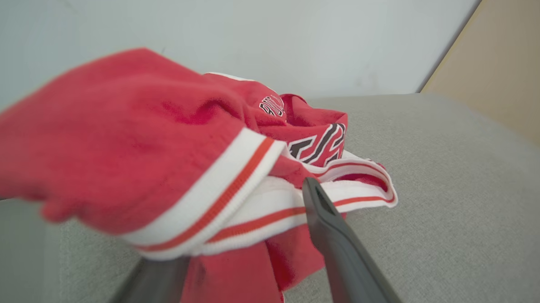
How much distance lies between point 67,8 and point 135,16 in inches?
4.06

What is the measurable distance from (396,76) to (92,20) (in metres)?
0.95

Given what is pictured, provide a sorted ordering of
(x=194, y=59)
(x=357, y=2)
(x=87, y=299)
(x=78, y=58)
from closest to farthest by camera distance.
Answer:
(x=87, y=299) < (x=78, y=58) < (x=194, y=59) < (x=357, y=2)

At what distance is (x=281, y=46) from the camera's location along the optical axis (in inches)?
23.01

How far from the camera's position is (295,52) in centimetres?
61.1

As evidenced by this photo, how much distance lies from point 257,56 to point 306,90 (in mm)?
208

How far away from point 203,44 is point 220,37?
1.58 inches

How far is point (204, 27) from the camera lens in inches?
18.60

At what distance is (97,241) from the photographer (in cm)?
15.9

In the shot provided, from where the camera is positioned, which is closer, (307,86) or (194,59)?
(194,59)

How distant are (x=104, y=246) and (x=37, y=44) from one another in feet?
1.38

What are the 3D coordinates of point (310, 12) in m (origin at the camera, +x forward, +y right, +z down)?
(0.561, 0.096, -0.335)

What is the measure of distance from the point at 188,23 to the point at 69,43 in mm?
213

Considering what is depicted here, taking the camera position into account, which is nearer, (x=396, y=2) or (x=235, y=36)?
(x=235, y=36)

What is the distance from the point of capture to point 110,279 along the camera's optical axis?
5.49 inches

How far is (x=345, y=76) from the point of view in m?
0.76

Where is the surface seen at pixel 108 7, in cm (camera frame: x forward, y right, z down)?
(37.7, -27.8, -24.8)

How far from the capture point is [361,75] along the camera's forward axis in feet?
2.58

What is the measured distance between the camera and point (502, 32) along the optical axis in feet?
2.21

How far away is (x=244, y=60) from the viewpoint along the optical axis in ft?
1.84

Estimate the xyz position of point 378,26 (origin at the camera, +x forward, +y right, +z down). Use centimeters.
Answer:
(68.3, 31.7, -36.9)

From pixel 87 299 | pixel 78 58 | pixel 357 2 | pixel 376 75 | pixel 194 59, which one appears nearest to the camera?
pixel 87 299

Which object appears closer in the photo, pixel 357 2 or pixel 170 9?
pixel 170 9
